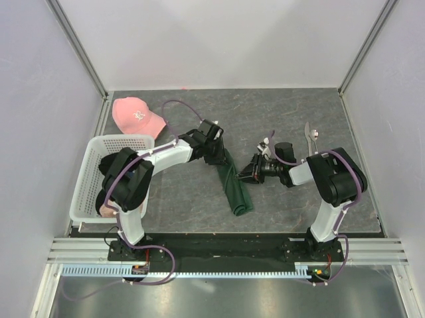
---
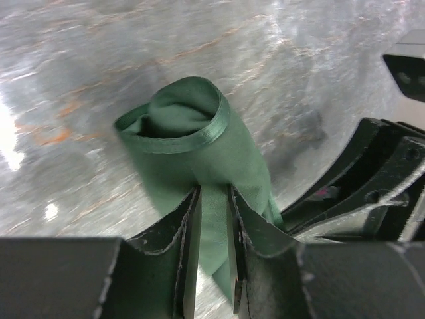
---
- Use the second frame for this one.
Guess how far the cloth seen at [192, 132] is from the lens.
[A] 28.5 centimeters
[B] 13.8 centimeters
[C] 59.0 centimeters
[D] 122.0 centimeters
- [B]
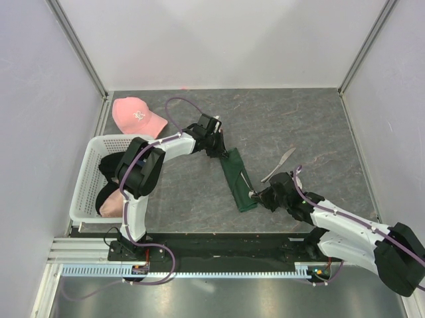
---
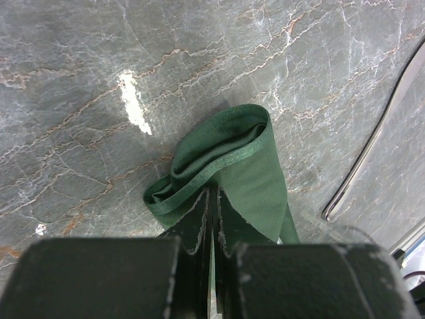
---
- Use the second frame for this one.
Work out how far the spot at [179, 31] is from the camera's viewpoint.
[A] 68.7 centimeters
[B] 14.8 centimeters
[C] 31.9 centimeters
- [B]
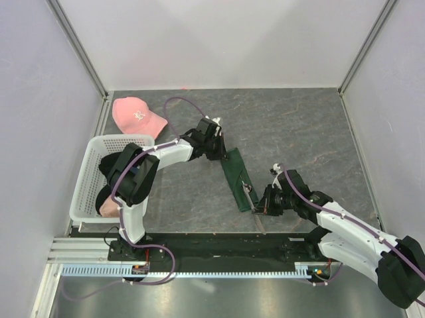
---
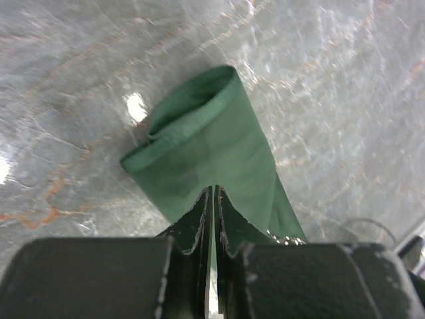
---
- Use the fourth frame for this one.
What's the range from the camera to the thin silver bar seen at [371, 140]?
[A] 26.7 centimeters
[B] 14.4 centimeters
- [A]
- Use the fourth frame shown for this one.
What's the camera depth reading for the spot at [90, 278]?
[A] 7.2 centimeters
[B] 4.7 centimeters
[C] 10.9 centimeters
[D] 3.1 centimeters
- [D]
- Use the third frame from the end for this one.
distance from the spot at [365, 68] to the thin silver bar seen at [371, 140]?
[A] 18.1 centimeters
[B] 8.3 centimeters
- [B]
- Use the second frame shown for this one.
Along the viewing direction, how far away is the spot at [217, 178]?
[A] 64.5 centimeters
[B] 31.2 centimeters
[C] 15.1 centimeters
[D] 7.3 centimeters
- [C]
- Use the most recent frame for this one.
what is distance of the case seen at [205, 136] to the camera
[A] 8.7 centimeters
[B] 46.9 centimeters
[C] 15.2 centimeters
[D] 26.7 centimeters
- [C]
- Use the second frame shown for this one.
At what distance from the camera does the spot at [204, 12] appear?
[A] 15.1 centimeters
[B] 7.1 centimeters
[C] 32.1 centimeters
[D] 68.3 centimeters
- [A]
